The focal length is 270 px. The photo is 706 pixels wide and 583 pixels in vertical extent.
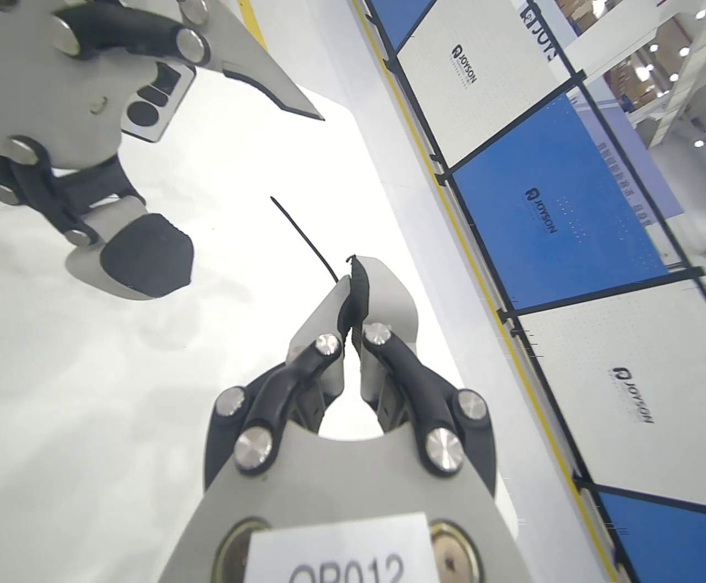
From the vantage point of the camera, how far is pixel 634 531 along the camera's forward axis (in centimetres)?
180.7

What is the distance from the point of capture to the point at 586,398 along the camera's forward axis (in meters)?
1.932

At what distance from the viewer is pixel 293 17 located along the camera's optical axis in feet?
6.158

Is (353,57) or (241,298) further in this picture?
(353,57)

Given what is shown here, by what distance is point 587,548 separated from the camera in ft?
6.120

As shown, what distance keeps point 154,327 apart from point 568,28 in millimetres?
2817

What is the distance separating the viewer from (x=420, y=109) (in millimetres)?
2539

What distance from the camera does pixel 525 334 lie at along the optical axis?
219.3 cm

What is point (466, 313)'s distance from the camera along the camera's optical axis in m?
1.958

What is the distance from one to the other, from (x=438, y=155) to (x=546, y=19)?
42.88 inches

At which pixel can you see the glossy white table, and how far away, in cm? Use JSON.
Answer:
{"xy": [231, 165], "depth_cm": 35.8}

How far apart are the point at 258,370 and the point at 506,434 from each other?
2.115 m

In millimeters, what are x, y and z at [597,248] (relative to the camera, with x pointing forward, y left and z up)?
(1757, -1708, 211)

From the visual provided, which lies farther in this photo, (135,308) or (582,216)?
(582,216)

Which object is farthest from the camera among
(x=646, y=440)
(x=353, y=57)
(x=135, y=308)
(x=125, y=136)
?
(x=353, y=57)

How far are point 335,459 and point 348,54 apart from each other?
293.7 cm

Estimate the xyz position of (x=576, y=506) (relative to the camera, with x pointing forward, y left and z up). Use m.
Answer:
(1.964, -1.757, -1.819)

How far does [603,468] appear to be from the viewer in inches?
75.51
